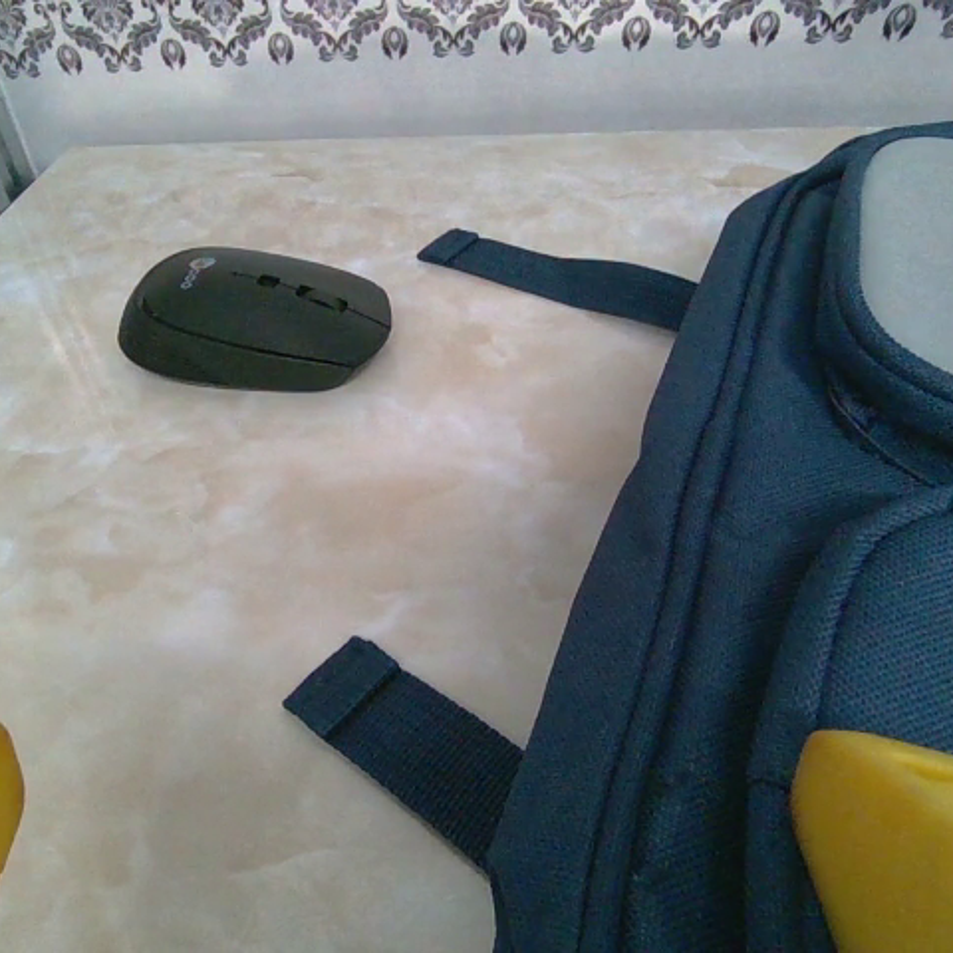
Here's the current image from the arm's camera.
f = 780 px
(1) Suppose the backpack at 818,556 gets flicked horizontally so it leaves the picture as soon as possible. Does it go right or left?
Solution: Right
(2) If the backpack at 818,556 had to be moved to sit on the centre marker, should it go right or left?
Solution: Left
